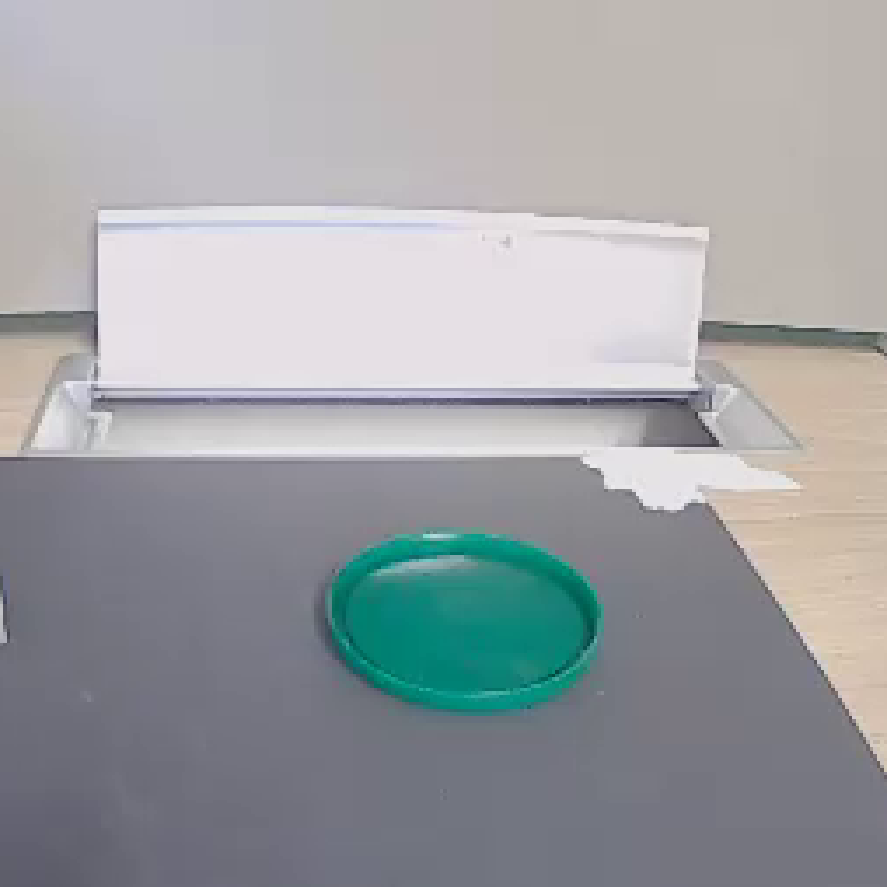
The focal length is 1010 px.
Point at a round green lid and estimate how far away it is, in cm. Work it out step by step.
Position in the image: (462, 623)
Edges: (330, 623), (598, 623)
Size in pixels = 598 − 330 = 268 px
Real size ≈ 8.4 cm
Distance from the camera = focal length × real size / size in pixels = 1010 × 8.4 / 268 = 31.7 cm
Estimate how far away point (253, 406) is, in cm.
49.3
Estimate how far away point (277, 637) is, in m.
0.295
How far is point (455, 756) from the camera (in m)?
0.252
